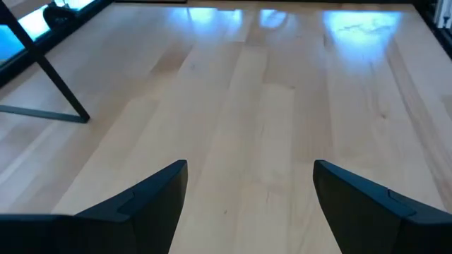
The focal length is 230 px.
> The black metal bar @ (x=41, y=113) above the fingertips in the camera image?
yes
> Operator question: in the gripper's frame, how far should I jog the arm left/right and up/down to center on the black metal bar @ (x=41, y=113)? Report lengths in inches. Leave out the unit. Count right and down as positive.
[-11.1, 1.4]
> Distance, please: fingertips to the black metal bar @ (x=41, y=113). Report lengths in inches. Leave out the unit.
14.1
